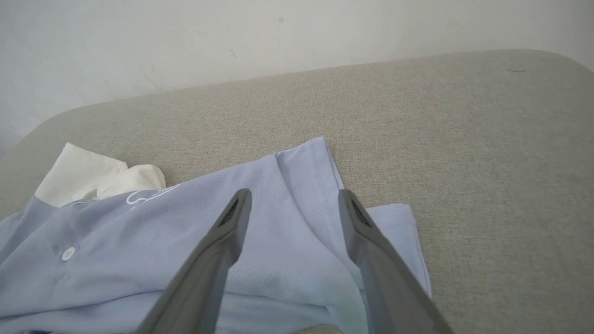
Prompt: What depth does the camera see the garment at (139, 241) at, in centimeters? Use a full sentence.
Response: The z-distance from the camera to the garment at (139, 241) is 17.8 cm.

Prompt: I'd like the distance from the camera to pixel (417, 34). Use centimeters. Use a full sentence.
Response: Pixel (417, 34) is at a depth of 41.9 cm.

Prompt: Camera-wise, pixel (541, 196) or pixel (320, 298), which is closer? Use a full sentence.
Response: Of pixel (320, 298) and pixel (541, 196), the one nearer the lens is pixel (320, 298).

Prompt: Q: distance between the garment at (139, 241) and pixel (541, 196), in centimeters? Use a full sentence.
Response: Going straight from the garment at (139, 241) to pixel (541, 196) covers 31.3 cm.

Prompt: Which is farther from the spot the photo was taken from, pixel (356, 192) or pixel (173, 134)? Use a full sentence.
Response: Of pixel (356, 192) and pixel (173, 134), the more remote from the camera is pixel (173, 134).

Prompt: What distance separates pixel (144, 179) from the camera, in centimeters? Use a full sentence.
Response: Pixel (144, 179) is at a depth of 22.7 cm.

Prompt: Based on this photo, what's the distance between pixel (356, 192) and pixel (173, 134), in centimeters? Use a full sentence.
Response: From pixel (356, 192) to pixel (173, 134) it is 25.5 cm.

